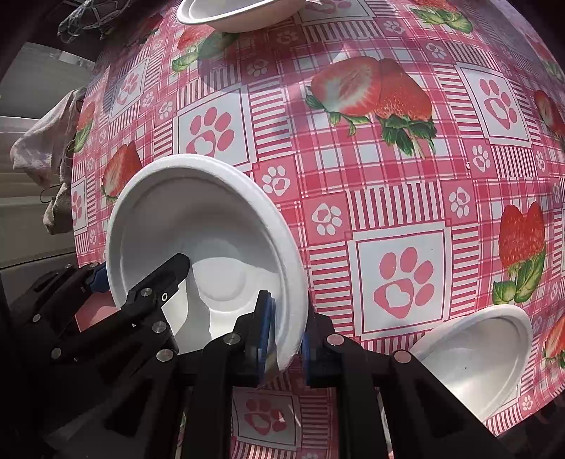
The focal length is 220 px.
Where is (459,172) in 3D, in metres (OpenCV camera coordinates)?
(0.138, -0.046, 0.126)

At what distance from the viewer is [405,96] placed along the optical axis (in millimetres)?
132

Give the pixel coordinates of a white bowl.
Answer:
[239, 12]

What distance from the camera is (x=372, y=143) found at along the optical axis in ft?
0.472

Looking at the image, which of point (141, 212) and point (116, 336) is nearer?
point (116, 336)

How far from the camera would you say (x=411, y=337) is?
14.0 cm

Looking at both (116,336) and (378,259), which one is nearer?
(116,336)

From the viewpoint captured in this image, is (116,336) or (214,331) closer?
(116,336)

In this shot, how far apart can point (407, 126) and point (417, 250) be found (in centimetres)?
9.5

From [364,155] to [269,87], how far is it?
0.324 feet

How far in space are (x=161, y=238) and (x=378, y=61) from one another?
0.752ft

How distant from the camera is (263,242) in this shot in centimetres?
12.9

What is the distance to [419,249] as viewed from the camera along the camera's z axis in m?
0.138

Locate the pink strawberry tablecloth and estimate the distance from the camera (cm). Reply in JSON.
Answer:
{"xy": [399, 197], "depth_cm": 14.1}

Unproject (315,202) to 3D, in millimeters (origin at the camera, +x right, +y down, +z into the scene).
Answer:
(24, -20, 157)

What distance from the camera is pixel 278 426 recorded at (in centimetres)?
16.7

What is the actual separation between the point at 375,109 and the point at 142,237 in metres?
0.201

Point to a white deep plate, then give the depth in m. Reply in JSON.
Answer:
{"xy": [197, 211], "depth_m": 0.139}

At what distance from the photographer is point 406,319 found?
14.1 centimetres

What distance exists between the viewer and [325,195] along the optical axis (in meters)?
0.155
